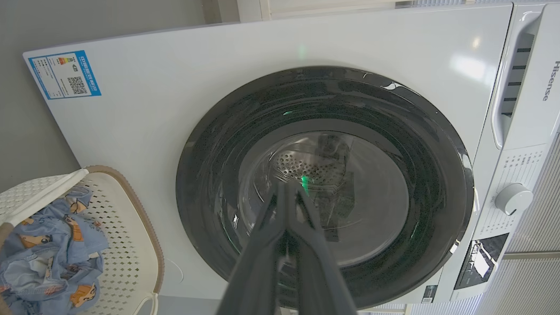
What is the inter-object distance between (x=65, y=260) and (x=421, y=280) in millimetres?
558

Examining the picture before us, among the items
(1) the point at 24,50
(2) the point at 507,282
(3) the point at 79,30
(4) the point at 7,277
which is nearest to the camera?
(4) the point at 7,277

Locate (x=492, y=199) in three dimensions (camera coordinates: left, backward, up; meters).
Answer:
(-0.339, -0.401, -0.069)

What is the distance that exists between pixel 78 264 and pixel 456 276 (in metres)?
0.664

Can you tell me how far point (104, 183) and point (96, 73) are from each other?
16.9 cm

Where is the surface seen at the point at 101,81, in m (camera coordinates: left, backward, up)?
(0.252, -0.371, 0.107)

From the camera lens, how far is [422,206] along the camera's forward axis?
0.401m

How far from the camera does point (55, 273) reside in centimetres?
36.1

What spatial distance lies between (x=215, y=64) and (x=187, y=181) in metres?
0.181

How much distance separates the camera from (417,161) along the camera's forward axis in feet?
1.187

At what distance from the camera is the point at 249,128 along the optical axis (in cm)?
36.2

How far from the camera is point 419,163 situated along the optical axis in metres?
0.361

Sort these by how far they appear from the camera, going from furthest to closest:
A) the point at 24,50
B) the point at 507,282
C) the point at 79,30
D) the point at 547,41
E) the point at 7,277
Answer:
1. the point at 507,282
2. the point at 79,30
3. the point at 24,50
4. the point at 7,277
5. the point at 547,41

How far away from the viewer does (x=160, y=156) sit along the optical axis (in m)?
0.425

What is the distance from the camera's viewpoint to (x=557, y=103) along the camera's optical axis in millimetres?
314

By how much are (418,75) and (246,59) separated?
21.9cm

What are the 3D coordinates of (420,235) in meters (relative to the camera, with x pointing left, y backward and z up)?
(-0.229, -0.422, -0.128)

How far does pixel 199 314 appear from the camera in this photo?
92.3 cm

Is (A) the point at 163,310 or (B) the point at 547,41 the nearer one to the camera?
(B) the point at 547,41

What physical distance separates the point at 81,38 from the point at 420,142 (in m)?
0.591

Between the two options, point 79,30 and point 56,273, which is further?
point 79,30

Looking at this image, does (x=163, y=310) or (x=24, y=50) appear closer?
(x=24, y=50)

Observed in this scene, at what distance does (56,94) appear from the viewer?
392 millimetres
